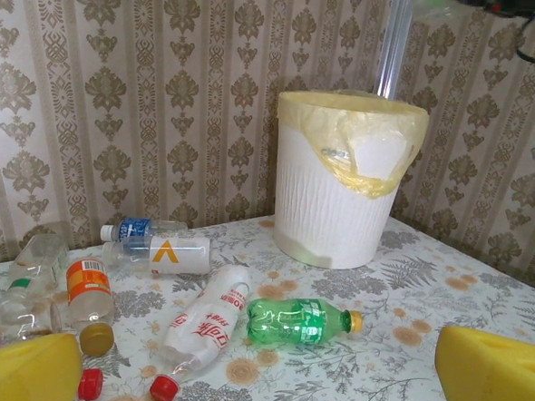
[request] Left of the end effector or right of it, where's the yellow cap @ <97, 339>? Tell me briefly.
[reply] Easy: left.
[request] The loose-looking red cap @ <164, 389>, left of the hand or right of it? Tell me briefly.
[reply] Left, that's it.
[request] Is the green bottle on the gripper's right or left side? Answer in a sentence.
[reply] Pretty sure it's right.
[request] Would you say the end effector should go up or down, in its camera view, to point directly at the loose-looking red cap @ <164, 389>? Answer in a sentence.
[reply] Camera frame says down.
